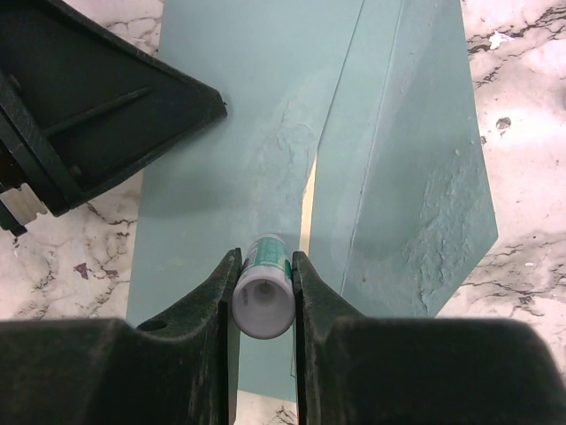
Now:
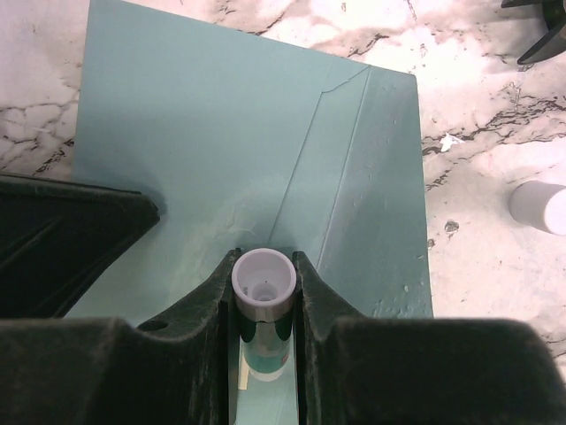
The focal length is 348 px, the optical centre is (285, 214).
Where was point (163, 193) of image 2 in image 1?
[234, 92]
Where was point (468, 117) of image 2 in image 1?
[517, 14]
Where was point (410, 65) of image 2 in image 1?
out of view
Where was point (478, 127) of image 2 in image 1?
[527, 24]
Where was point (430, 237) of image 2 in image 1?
[481, 134]
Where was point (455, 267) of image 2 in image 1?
[508, 166]
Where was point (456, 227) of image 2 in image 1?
[508, 125]
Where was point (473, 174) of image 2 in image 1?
[524, 71]
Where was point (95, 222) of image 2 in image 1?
[181, 94]
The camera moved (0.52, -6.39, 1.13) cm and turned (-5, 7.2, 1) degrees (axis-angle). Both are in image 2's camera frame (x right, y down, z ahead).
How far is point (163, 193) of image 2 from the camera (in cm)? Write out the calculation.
In image 1: (234, 92)
Lens distortion: small
Corrected for the turn = (234, 92) rotated by (5, -7.2, -1) degrees = (183, 54)
Shift in y = 54 - 193 = -139 px
Pixels from centre = 54 - 214 = -160 px
Depth = (focal length * move down - pixels from centre * move ahead) / shift = (348 * (-6.39) - (-160) * 1.13) / (-139) = (-2223.72 - (-180.8)) / (-139) = -2042.92 / (-139) = 14.7 cm
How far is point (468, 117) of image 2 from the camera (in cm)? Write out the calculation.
In image 1: (517, 14)
Lens distortion: small
Corrected for the turn = (517, 14) rotated by (5, -7.2, -1) degrees = (465, -16)
Shift in y = -16 - 117 = -133 px
Pixels from centre = -16 - 214 = -230 px
Depth = (focal length * move down - pixels from centre * move ahead) / shift = (348 * (-6.39) - (-230) * 1.13) / (-133) = (-2223.72 - (-259.9)) / (-133) = -1963.82 / (-133) = 14.8 cm
